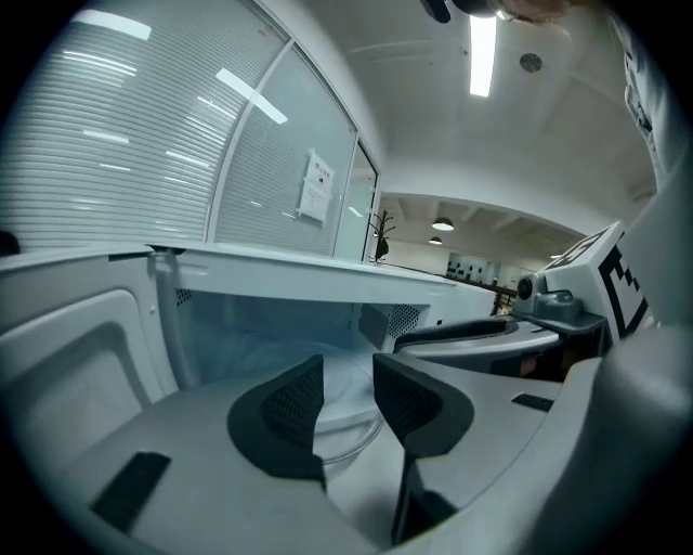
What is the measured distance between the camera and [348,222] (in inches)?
65.96

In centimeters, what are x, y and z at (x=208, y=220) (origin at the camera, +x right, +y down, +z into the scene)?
(-57.9, -22.3, 53.5)

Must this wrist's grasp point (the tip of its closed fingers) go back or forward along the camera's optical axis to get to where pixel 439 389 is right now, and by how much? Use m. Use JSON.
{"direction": "back", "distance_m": 0.056}

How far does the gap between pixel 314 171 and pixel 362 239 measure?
3.929ft

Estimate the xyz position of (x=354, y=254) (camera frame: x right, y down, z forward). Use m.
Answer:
(0.075, -0.251, 2.000)

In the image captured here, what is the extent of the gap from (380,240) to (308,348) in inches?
79.06

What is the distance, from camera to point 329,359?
31.7 cm

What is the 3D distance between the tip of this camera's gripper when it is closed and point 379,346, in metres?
0.197

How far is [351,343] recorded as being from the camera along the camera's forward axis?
0.365 meters

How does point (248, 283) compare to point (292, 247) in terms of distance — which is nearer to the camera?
point (248, 283)

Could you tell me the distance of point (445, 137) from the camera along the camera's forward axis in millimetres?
1790

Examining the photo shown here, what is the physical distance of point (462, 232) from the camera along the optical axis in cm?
366.1

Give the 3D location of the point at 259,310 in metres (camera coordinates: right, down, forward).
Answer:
(-0.209, 0.085, 0.350)

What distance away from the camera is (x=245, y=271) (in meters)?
0.116

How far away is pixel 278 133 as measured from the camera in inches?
27.42

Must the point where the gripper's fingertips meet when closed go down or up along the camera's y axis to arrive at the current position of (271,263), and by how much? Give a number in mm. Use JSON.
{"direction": "up", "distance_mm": 62}

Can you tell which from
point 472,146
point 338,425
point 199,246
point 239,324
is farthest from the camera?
point 472,146

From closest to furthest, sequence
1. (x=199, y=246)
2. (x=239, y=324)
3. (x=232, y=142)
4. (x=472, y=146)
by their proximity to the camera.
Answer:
(x=199, y=246)
(x=239, y=324)
(x=232, y=142)
(x=472, y=146)

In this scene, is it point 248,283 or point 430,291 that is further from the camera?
point 430,291

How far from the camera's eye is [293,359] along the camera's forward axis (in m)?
0.307

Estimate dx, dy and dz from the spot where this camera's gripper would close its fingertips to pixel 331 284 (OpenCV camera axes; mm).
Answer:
(-23, -44, 37)

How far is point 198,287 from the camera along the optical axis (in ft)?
0.338

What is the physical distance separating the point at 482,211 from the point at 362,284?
4938 millimetres

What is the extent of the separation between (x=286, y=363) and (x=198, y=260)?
26.8cm

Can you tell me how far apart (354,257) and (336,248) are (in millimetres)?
521

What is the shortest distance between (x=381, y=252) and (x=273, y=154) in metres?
1.746

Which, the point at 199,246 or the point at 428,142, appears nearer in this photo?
the point at 199,246
